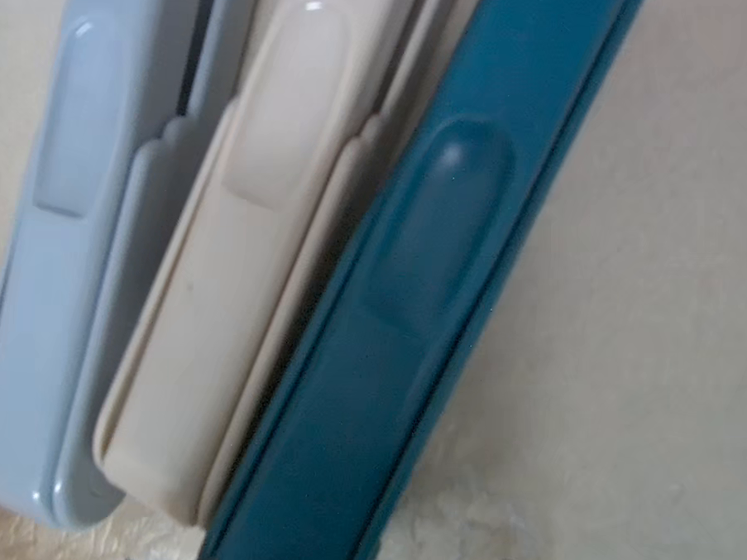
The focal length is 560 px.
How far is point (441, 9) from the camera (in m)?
0.116
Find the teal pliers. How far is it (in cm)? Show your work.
Position in the image: (442, 251)
Endpoints: (376, 200), (513, 265)
Size in pixels = √((513 - 376)² + (265 - 200)²) = 152 px
Physical size ≈ 2.5 cm
Depth = focal length · physical size / size in pixels = 560 · 2.5 / 152 = 9.2 cm
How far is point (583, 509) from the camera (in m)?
0.114
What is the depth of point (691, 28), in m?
0.115
